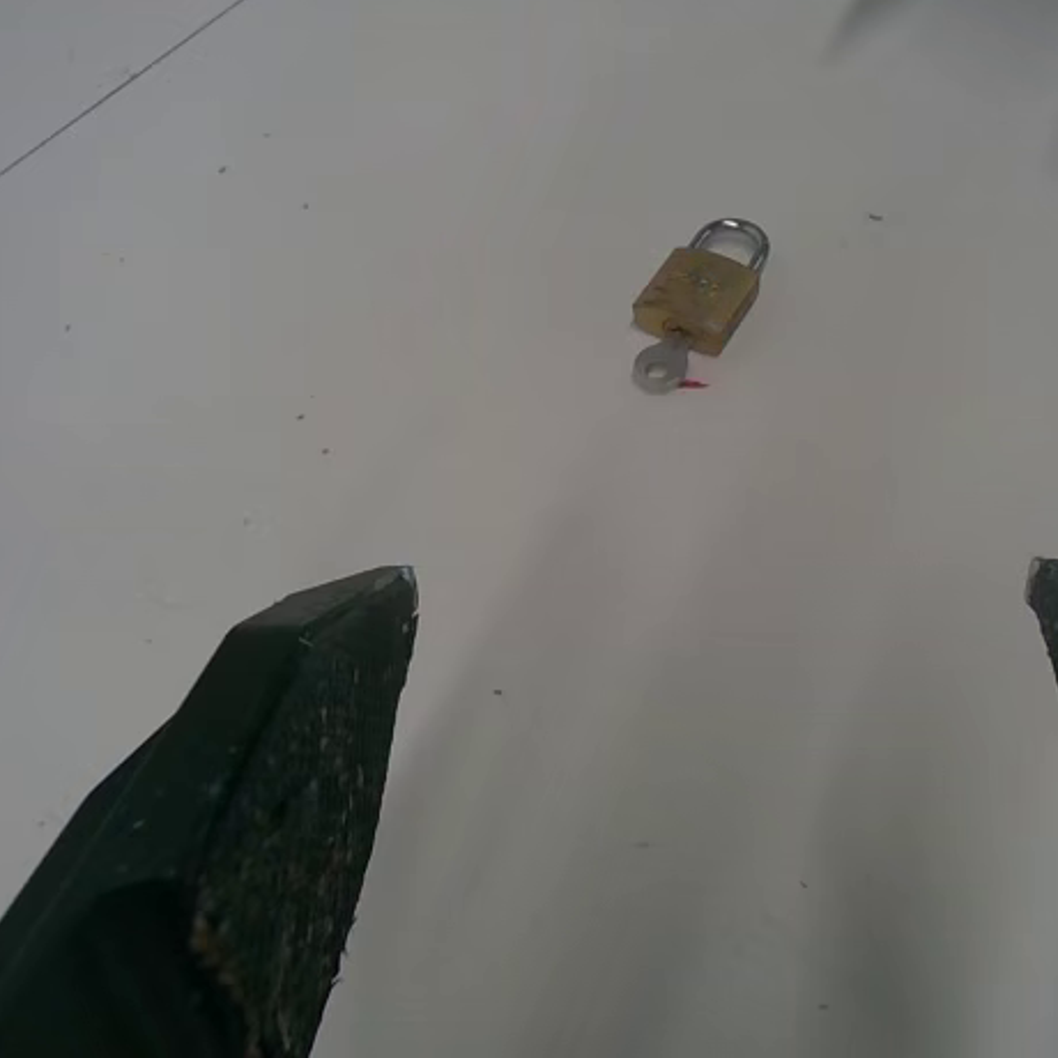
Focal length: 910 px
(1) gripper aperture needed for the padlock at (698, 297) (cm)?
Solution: 2.3 cm
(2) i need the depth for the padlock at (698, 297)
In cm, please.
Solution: 21.5 cm
